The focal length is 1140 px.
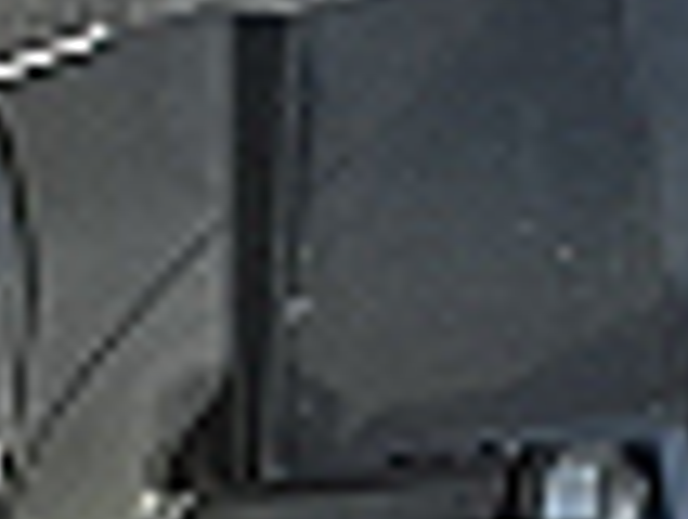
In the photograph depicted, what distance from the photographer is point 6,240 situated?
57.0cm

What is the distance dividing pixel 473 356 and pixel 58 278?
0.207m

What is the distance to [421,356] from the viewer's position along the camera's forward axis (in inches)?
18.71

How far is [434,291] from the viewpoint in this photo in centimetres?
48.5

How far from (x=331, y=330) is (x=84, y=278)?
0.122 m

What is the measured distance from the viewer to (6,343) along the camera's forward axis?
1.808 feet

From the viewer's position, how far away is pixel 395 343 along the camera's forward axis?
0.484m

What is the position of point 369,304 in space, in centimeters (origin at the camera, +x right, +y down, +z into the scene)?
(1.2, 2.0, 49.7)

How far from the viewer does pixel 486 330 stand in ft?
1.528

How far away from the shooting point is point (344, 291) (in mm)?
507

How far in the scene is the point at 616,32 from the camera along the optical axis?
1.620ft

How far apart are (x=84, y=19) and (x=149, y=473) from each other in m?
0.543

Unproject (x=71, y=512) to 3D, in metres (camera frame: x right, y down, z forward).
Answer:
(-0.119, 0.112, 0.502)

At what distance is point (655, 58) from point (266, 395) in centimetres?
21.4

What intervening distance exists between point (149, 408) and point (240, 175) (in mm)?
113

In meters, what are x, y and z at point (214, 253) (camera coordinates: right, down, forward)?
(-0.056, -0.002, 0.511)

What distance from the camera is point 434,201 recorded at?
504 millimetres

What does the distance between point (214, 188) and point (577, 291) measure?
17.3cm
